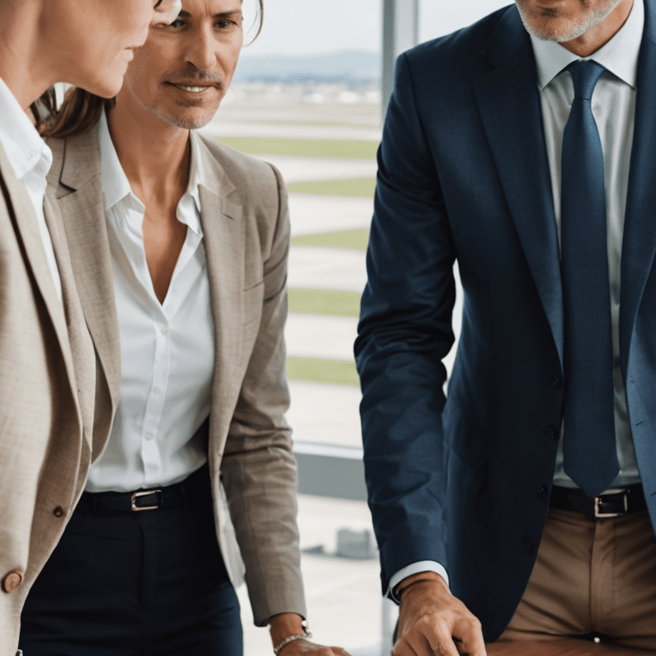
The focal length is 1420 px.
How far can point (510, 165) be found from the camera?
2279 mm

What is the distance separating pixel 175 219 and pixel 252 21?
16.2 inches

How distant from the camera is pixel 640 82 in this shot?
228cm

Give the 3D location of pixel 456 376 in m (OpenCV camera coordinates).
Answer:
(0.22, 0.08, 2.39)

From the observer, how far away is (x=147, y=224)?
7.42 ft

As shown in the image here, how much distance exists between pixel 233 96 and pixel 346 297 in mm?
784

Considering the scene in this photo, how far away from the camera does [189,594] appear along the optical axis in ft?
7.42

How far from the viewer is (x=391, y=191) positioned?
240cm

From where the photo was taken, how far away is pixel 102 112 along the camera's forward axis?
2297 mm

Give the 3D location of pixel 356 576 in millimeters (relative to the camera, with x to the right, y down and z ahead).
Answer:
(97, 848, 4814)

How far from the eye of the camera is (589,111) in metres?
2.29

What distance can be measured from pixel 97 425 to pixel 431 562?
1.87ft

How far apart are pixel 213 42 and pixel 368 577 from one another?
116 inches

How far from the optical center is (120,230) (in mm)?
2222

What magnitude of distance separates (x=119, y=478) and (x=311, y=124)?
8.83ft

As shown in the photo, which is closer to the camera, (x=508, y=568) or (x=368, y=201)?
(x=508, y=568)

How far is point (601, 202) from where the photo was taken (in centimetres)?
224

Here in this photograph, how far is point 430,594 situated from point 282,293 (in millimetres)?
587

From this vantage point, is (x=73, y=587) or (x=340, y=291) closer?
(x=73, y=587)

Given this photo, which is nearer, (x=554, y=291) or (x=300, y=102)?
(x=554, y=291)

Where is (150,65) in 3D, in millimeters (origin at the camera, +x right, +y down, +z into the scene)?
(-271, -402, 2206)
